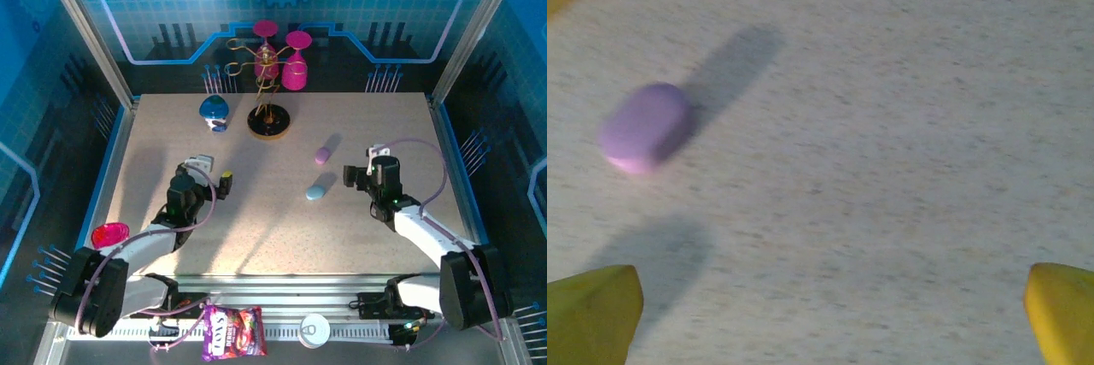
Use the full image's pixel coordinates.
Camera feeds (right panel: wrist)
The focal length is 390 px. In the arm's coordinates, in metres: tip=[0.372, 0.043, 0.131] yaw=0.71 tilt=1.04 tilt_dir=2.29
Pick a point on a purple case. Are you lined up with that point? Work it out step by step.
Purple case: at (643, 126)
Spot straight below the gripper: (834, 341)
Offset right in the picture ≈ -0.111 m
Offset up in the picture ≈ 0.110 m
Picture right, in the arm's axes = (cos(yaw), sin(yaw)) = (cos(0.71), sin(0.71)) = (0.758, 0.652)
Picture up, in the arm's axes = (-sin(yaw), cos(yaw)) = (-0.652, 0.758)
Move = offset right × picture right + offset up × picture up = -0.111 × (0.758, 0.652) + 0.110 × (-0.652, 0.758) = (-0.156, 0.011) m
Target = tip + move = (0.372, 0.043) + (-0.156, 0.011) = (0.216, 0.054) m
Length of the move = √((-0.156)² + 0.011²) = 0.156 m
Lined up (within 0.02 m)? 0.156 ≥ 0.02, so no
